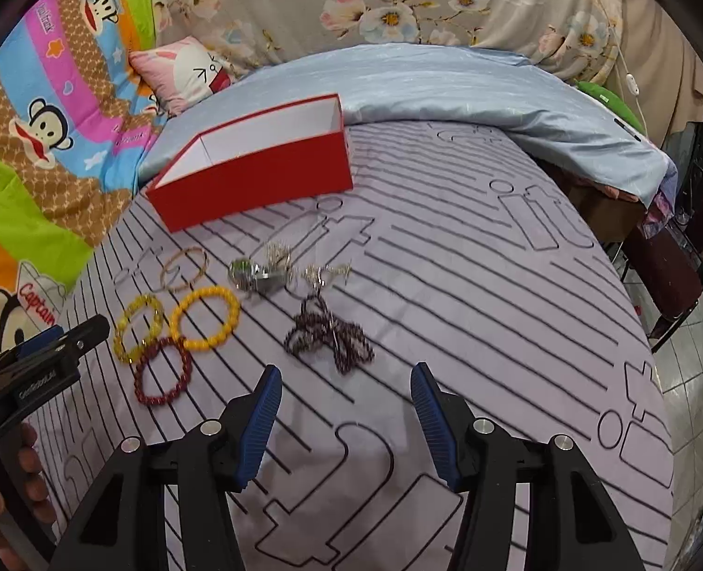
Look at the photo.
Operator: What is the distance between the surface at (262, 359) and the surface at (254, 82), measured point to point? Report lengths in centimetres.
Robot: The distance is about 98.7 centimetres.
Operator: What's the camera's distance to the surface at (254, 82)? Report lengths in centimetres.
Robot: Its depth is about 76.6 centimetres.
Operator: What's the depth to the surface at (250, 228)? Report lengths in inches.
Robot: Around 10.5 inches.
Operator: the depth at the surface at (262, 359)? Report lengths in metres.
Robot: Its depth is about 0.179 metres.
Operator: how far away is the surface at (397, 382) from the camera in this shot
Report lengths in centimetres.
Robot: That's 15.7 centimetres.
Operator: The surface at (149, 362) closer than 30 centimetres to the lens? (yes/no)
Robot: Yes.
